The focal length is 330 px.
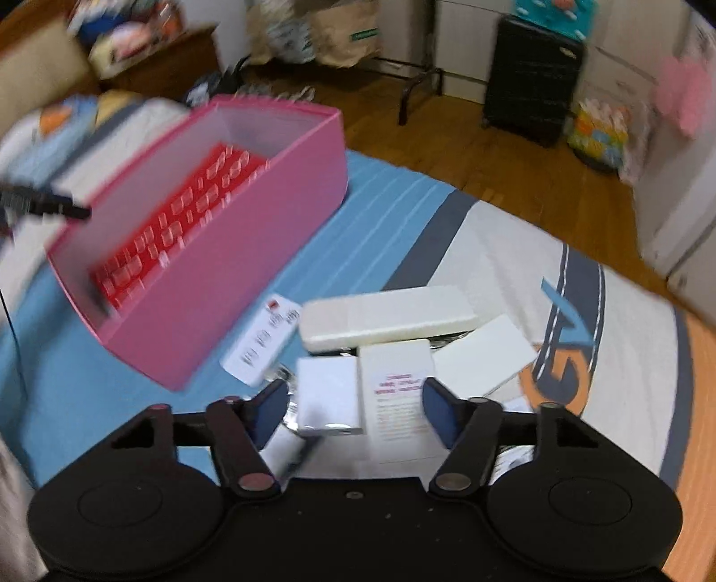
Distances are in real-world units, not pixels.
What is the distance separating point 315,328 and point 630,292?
36.8 cm

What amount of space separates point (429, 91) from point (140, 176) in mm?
1515

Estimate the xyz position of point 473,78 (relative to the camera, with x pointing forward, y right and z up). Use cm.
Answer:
(119.5, 56.0, 108.5)

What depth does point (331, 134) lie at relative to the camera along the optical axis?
0.293 meters

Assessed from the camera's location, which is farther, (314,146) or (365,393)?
(314,146)

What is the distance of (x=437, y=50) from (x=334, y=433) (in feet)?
5.351

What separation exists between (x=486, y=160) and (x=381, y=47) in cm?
86.3

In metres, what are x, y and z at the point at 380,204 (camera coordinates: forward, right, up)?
(0.371, 0.032, 0.123)

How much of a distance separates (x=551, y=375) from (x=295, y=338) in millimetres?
229

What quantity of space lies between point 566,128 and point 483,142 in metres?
0.520

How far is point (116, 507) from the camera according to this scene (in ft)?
0.135

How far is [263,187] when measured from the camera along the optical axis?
0.831 feet

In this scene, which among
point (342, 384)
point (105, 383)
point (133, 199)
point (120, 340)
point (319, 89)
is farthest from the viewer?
point (319, 89)

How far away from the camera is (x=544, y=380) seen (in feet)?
0.819

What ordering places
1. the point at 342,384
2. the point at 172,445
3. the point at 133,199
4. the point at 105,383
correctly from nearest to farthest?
1. the point at 172,445
2. the point at 342,384
3. the point at 105,383
4. the point at 133,199

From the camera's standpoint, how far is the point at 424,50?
1255 millimetres

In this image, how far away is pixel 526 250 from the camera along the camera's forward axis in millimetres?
330

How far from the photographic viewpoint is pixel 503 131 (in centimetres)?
118.5

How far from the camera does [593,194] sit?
1.001 metres

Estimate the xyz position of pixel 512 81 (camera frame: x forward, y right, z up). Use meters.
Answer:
(0.968, 0.630, 0.907)

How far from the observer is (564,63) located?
78.5 centimetres

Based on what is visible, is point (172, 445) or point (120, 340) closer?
point (172, 445)
